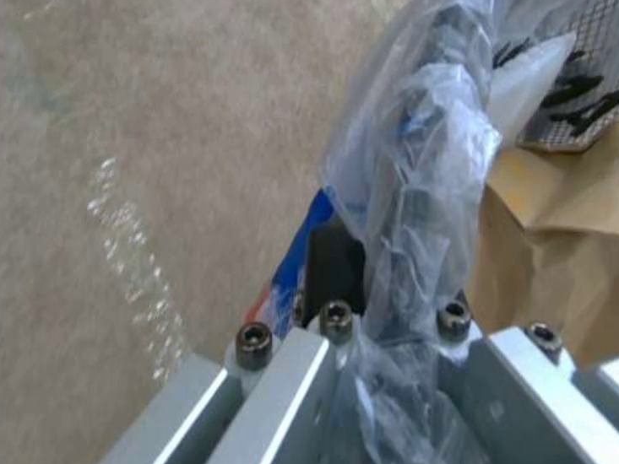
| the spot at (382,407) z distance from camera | 9.1cm |
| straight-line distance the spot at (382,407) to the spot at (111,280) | 40.9cm |
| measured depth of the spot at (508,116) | 14.4cm |
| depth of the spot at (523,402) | 7.4cm |
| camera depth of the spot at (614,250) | 12.7cm |
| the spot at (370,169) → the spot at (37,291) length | 40.9cm |
